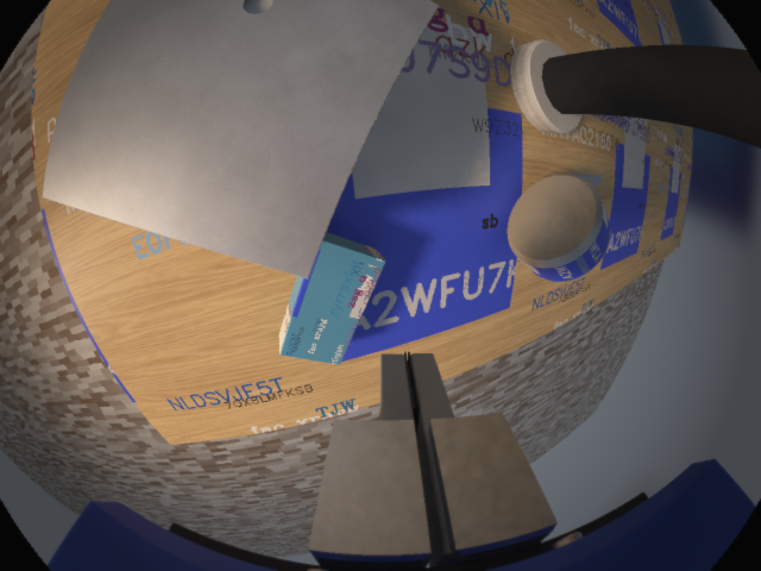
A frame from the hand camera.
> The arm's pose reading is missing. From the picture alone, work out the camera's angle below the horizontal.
58 deg
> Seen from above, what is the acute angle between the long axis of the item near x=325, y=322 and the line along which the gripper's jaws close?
66 deg
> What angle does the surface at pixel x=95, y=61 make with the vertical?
90 deg
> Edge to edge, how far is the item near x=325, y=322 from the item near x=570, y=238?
10.4 cm
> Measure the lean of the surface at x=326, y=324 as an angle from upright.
90 deg
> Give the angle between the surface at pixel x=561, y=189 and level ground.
90 deg
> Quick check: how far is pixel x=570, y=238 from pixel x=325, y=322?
17.4 cm
